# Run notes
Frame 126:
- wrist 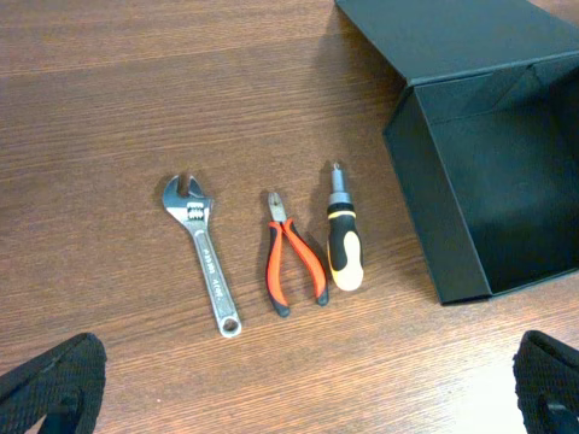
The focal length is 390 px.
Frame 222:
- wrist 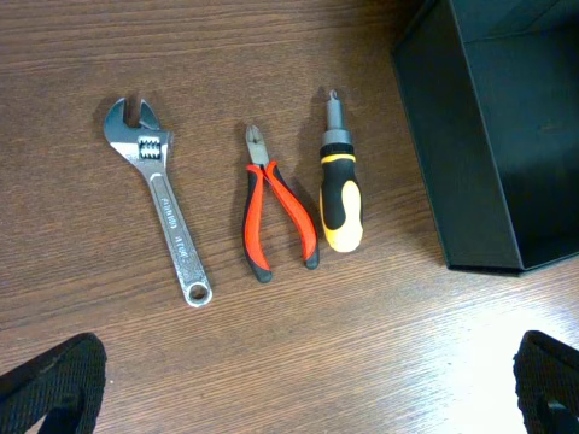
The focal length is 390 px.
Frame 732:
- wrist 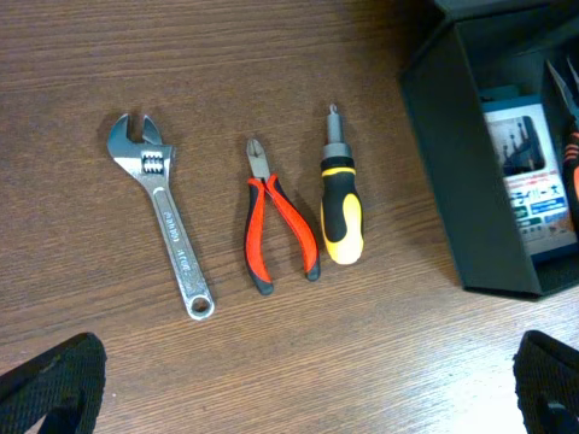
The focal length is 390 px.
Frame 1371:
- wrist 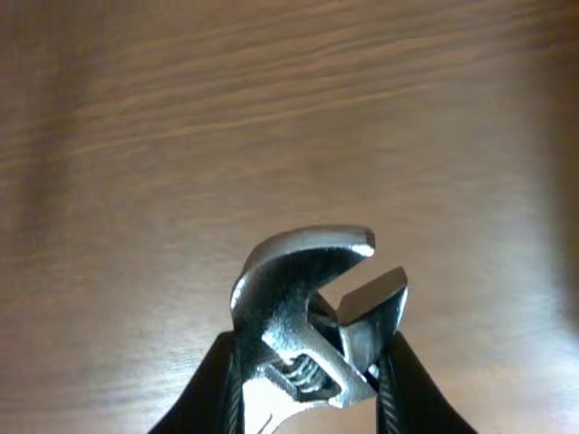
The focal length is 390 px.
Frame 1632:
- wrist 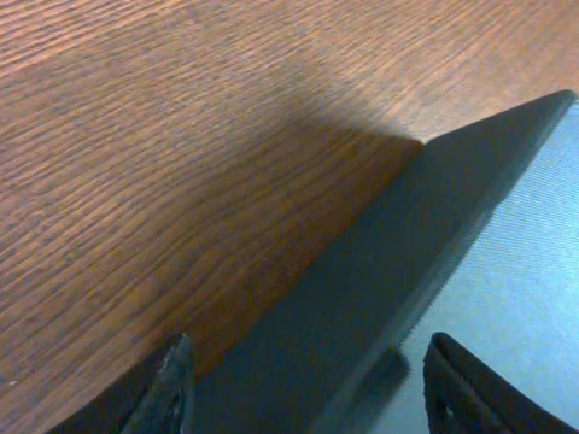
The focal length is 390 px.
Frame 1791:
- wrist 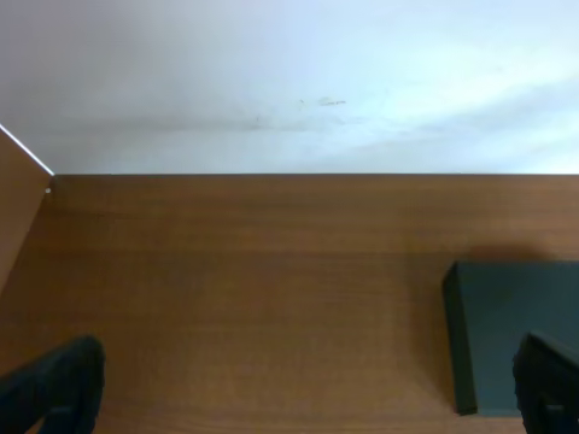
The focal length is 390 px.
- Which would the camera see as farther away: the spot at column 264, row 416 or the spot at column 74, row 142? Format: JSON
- {"value": "spot at column 74, row 142"}
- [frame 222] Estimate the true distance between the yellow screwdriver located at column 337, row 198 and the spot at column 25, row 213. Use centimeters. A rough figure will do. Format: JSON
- {"value_cm": 21}
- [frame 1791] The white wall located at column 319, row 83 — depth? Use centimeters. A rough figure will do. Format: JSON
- {"value_cm": 51}
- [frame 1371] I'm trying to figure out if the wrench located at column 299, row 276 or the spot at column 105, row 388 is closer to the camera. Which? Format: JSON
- {"value": "wrench located at column 299, row 276"}
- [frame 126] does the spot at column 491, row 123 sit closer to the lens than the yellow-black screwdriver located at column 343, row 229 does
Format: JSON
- {"value": false}
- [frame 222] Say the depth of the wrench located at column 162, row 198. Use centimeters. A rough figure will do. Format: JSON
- {"value_cm": 27}
